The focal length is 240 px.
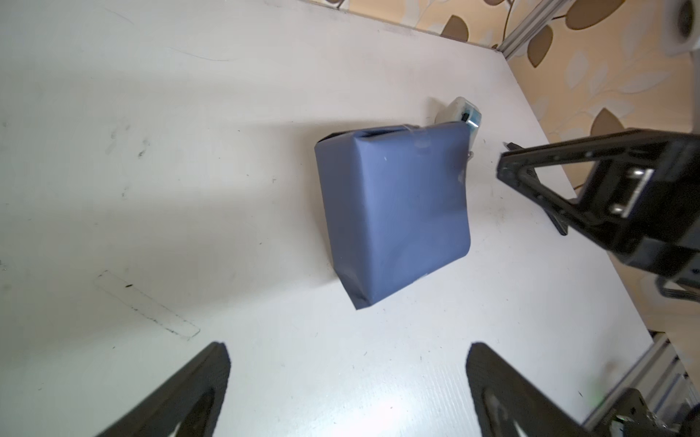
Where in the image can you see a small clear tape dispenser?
(463, 109)

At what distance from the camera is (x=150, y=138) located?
25.0cm

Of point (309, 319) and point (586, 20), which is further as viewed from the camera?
point (586, 20)

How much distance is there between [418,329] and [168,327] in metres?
0.257

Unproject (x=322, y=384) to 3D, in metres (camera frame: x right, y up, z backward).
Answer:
(-0.026, -0.151, -0.237)

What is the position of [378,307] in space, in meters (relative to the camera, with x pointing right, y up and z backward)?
(0.034, -0.098, -0.285)

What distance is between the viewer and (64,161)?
21.7cm

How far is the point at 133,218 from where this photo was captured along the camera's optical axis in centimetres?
22.3

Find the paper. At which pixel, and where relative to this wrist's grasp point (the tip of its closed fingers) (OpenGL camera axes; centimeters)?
[394,212], offset (3.8, 5.6, -10.8)

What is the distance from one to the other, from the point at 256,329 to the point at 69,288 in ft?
0.482

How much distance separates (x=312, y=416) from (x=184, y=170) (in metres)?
0.260

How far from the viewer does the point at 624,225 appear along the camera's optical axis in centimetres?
14.4

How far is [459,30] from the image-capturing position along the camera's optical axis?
60.3 centimetres

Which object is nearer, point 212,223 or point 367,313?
point 212,223

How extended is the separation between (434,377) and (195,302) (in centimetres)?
26.7

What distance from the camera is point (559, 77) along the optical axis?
2.021 ft

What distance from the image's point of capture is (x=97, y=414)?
0.176 metres

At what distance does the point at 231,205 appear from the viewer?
25.9 cm

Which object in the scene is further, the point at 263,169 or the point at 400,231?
the point at 263,169
